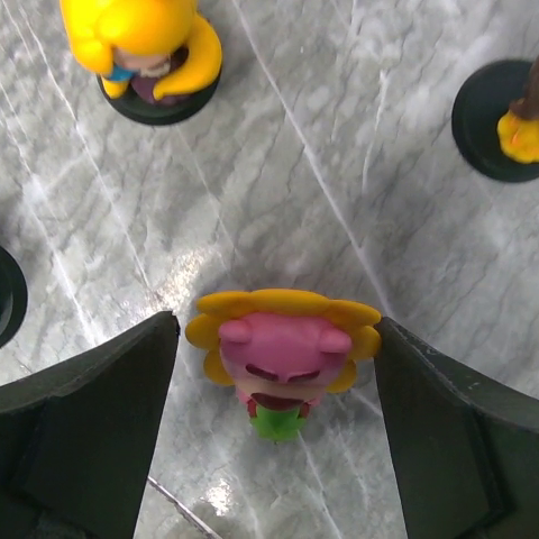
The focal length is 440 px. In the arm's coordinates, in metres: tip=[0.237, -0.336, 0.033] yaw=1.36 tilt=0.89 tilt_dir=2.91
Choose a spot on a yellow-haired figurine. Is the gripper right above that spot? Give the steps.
Yellow-haired figurine: at (154, 53)
Spot straight below the gripper: (274, 324)
Error right in the picture ≈ -0.032 m
Error up in the picture ≈ 0.075 m
Picture right, in the arm's axes = (cos(yaw), sin(yaw)) = (cos(1.36), sin(1.36)) = (0.209, 0.978)
Picture up, in the arm's axes = (-sin(yaw), cos(yaw)) = (-0.978, 0.209)
Move = error right × picture right + error up × picture up = -0.032 × (0.209, 0.978) + 0.075 × (-0.978, 0.209) = (-0.080, -0.016) m
Target = tip + move = (0.237, -0.336) + (-0.080, -0.016) = (0.157, -0.352) m
Distance to move = √((-0.080)² + (-0.016)²) = 0.082 m
Lined up (within 0.02 m)? 0.082 ≥ 0.02, so no
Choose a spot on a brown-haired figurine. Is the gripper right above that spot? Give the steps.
Brown-haired figurine: at (521, 111)
Spot straight below the gripper: (274, 324)
Error right in the picture ≈ 0.082 m
Error up in the picture ≈ 0.073 m
Picture right, in the arm's axes = (cos(yaw), sin(yaw)) = (cos(1.36), sin(1.36)) = (0.209, 0.978)
Picture up, in the arm's axes = (-sin(yaw), cos(yaw)) = (-0.978, 0.209)
Move = error right × picture right + error up × picture up = 0.082 × (0.209, 0.978) + 0.073 × (-0.978, 0.209) = (-0.054, 0.095) m
Target = tip + move = (0.237, -0.336) + (-0.054, 0.095) = (0.183, -0.241) m
Distance to move = √((-0.054)² + 0.095²) = 0.109 m
Lined up (within 0.02 m)? 0.109 ≥ 0.02, so no
